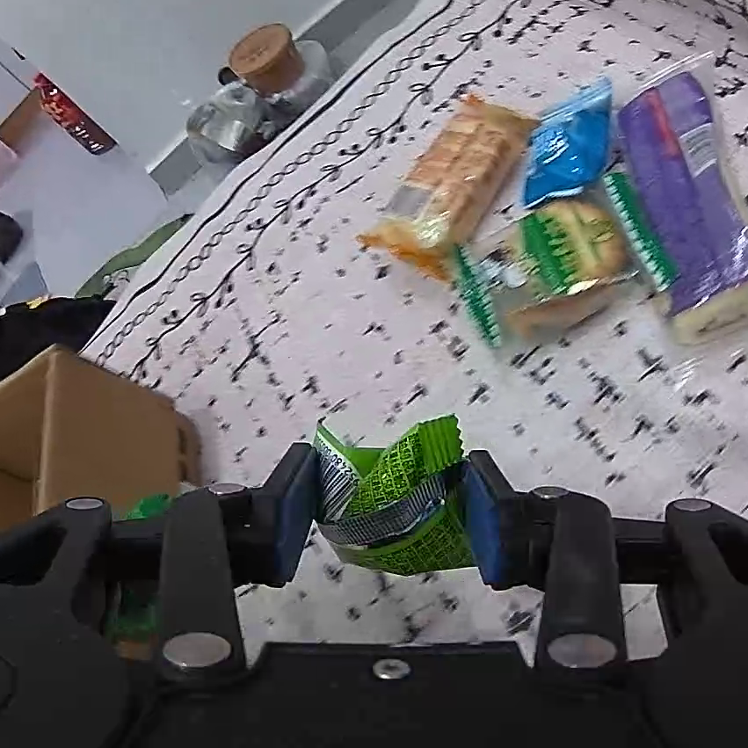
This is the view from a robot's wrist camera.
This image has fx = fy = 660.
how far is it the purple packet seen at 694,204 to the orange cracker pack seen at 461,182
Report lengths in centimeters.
10.6 cm
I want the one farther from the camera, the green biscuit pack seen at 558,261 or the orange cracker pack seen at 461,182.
The orange cracker pack
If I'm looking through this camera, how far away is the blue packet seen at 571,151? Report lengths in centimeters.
26.9 cm
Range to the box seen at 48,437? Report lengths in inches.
9.8 in
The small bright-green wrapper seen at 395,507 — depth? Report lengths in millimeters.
128 mm
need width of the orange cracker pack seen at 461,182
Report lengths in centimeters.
4.3 cm
